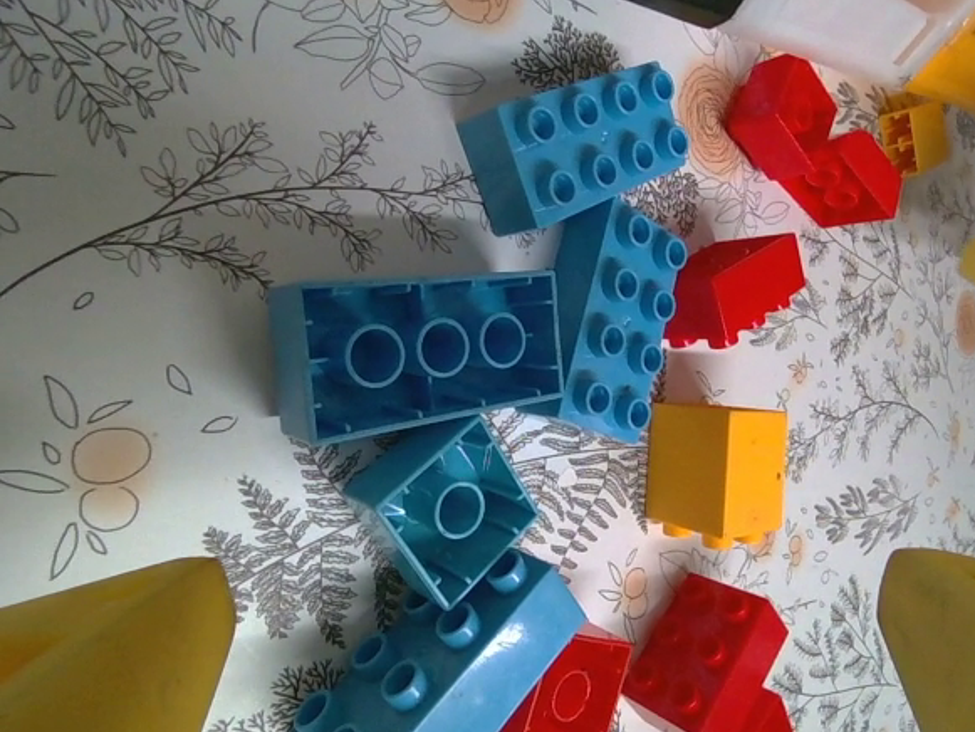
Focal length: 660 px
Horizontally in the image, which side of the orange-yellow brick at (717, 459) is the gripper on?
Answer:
left
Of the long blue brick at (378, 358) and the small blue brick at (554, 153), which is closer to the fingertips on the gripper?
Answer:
long blue brick
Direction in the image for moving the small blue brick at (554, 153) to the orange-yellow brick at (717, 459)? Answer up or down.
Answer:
down
